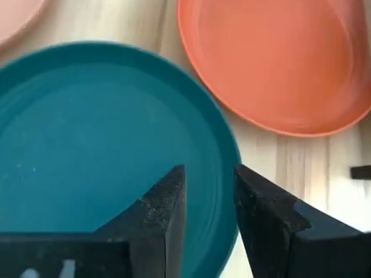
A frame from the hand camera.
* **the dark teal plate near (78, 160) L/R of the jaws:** left
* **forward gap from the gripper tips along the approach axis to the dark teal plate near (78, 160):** 8 cm
